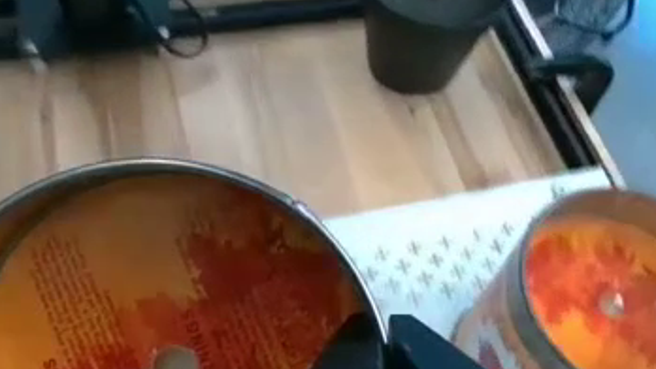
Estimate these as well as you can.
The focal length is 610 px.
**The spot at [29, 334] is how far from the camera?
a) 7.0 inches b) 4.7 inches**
b

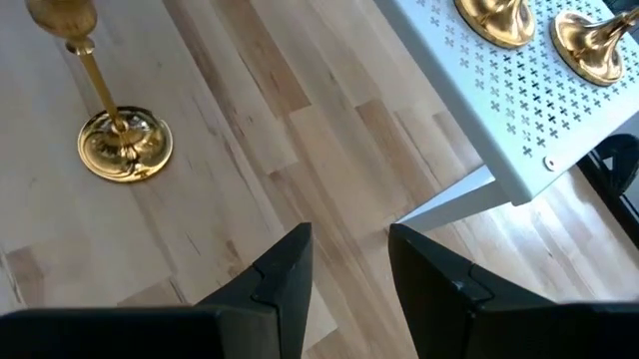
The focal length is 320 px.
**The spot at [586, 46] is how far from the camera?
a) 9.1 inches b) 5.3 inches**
a

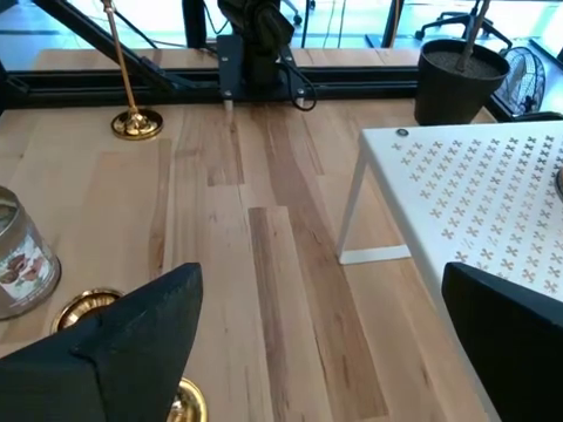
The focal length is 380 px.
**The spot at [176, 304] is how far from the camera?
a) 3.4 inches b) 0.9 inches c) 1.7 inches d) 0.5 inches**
a

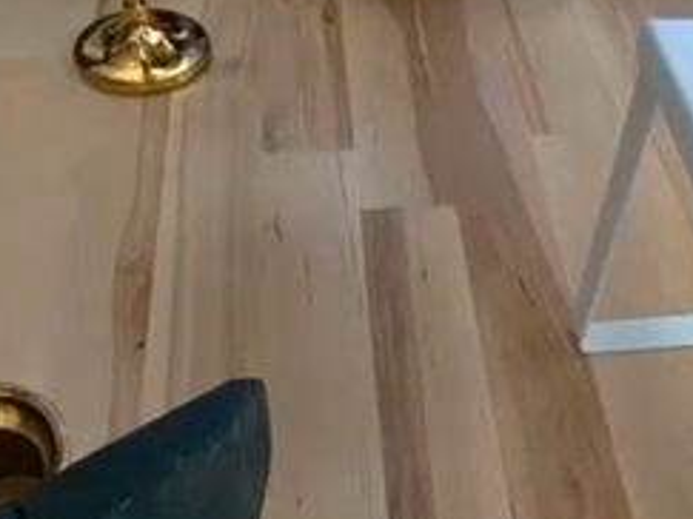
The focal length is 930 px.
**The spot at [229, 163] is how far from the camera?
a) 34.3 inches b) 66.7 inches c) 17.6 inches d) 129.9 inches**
c

